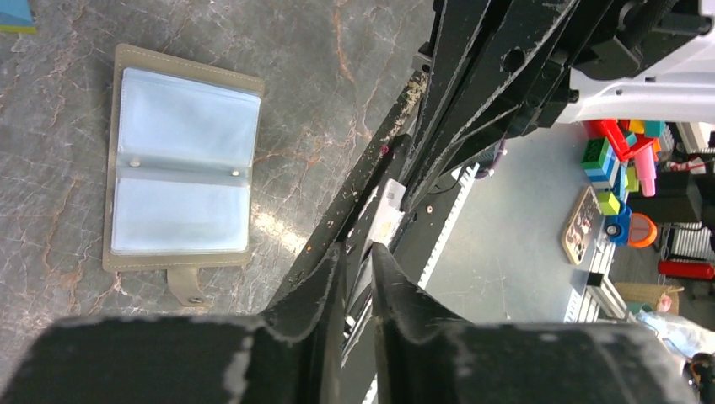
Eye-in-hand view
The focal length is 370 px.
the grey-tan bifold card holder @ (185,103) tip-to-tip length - 173mm
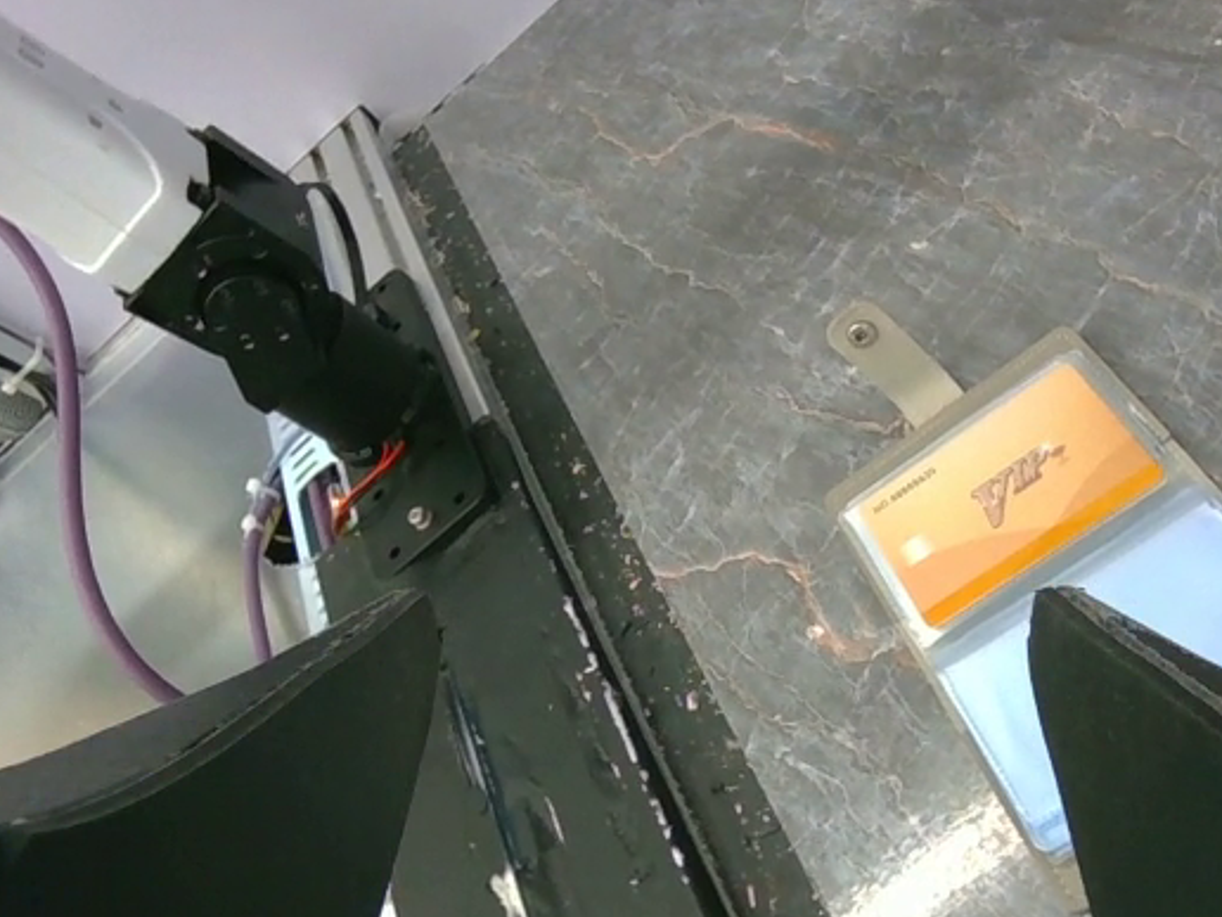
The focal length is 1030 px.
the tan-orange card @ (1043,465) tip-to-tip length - 87mm
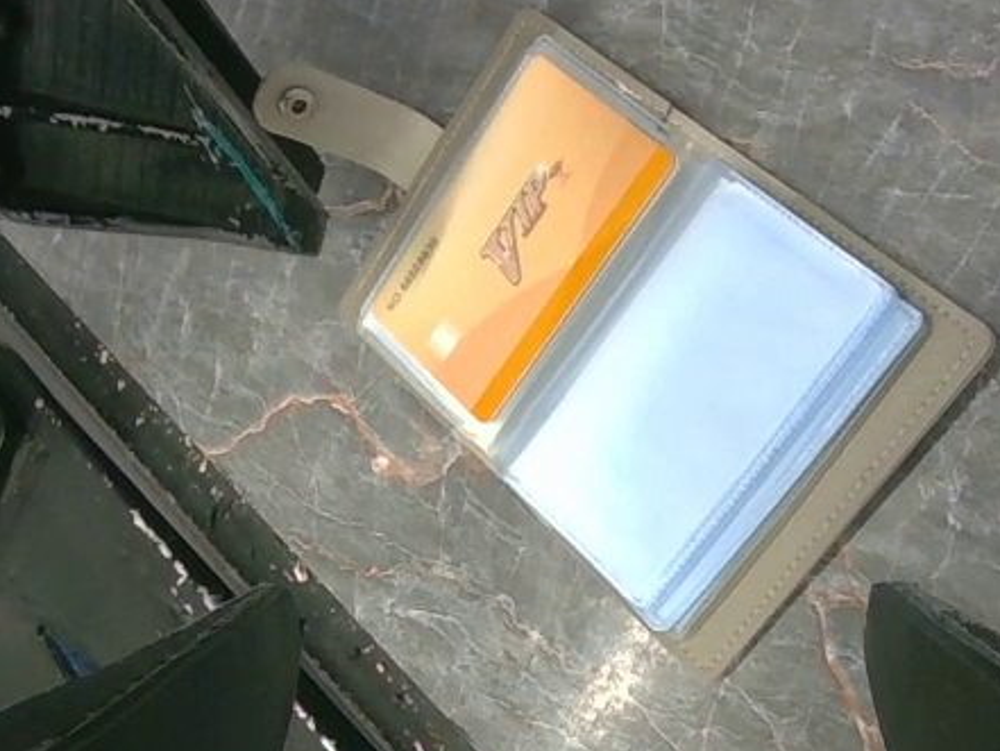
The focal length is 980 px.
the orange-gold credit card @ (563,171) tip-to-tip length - 85mm
